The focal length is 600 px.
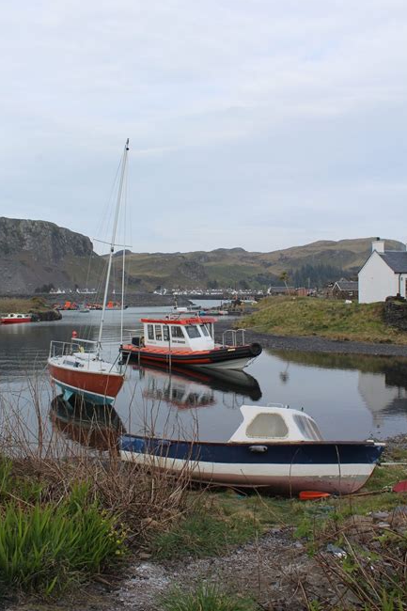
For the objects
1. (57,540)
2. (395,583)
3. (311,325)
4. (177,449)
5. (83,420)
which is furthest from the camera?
(311,325)

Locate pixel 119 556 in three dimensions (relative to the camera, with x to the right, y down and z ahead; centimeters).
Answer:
(-83, 249, 595)

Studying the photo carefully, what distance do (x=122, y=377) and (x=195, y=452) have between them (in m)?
11.0

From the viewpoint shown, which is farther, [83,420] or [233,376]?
[233,376]

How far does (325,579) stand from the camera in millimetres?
5060

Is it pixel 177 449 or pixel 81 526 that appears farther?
pixel 177 449

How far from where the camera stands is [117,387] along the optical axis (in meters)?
22.5

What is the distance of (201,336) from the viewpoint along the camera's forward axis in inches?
1456

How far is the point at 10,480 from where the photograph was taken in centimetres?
725

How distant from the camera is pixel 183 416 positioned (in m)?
22.5

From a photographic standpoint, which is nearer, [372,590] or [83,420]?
[372,590]

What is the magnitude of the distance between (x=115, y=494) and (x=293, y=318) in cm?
5416

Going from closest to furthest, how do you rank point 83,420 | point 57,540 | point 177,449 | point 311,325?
point 57,540
point 177,449
point 83,420
point 311,325

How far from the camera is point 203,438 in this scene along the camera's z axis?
58.9ft

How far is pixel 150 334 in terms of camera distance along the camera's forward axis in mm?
39404

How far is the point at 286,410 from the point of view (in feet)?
40.1

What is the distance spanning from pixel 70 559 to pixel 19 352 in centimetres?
3944

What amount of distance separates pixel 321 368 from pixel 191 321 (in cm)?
835

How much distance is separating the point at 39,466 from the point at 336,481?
5.88 metres

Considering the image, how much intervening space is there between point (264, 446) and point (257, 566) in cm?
513

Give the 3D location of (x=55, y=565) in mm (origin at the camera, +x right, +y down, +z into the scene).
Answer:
(-1292, 2278, 5245)

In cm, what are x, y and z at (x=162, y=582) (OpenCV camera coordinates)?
(-39, 264, 571)

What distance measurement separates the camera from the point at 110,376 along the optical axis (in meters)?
22.2
